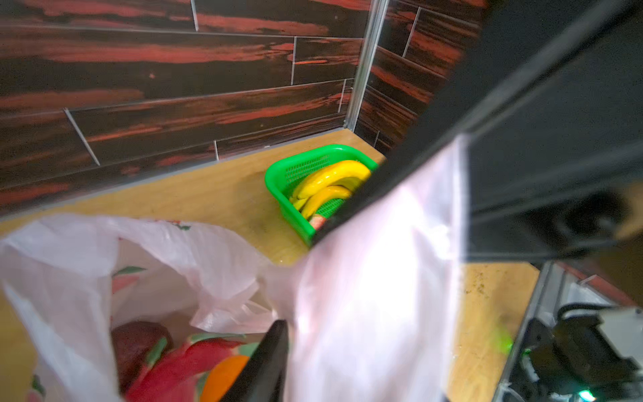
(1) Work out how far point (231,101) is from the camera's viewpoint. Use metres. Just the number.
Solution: 0.546
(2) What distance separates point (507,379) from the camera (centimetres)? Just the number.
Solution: 36.9
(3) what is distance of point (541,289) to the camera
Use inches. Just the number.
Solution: 20.2
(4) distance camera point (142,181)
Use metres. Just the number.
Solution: 0.502
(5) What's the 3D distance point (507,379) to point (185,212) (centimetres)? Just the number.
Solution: 64.7
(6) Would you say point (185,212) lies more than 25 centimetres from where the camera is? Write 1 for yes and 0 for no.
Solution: 1
